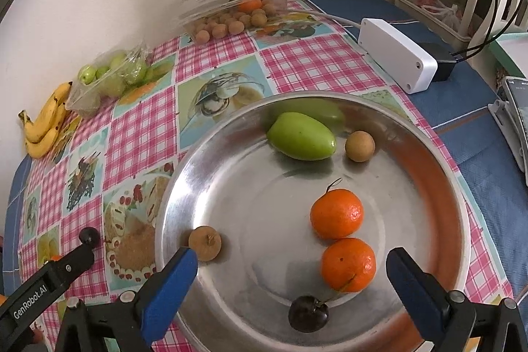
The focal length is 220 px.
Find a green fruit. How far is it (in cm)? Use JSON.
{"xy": [298, 135], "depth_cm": 16.6}
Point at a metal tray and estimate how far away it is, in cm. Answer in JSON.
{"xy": [233, 185], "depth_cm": 18.5}
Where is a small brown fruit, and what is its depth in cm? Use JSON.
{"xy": [205, 241], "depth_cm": 14.9}
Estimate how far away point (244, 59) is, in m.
0.256
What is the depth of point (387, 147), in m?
0.175
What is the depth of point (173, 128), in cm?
22.5
